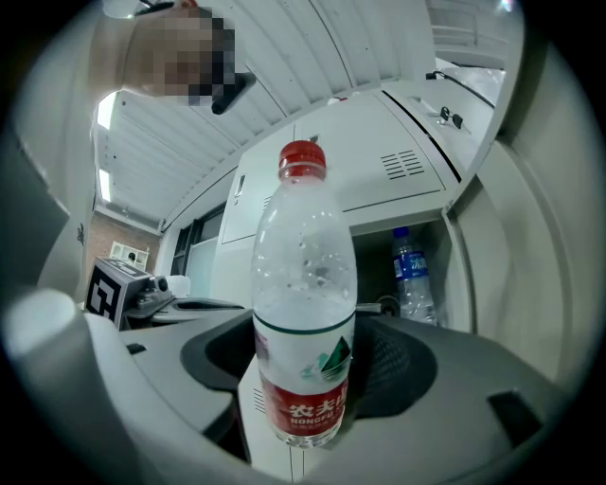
Compared with pixel <179, 317>, is pixel <274, 266> farther from the camera? (yes/no)
Answer: No.
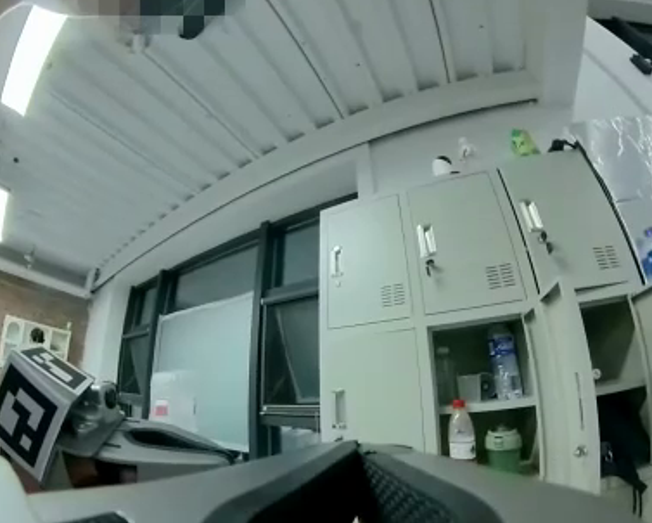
Compared with pixel <267, 206>, is the green jar at <502, 440> farther from the camera? (yes/no)
Answer: No.
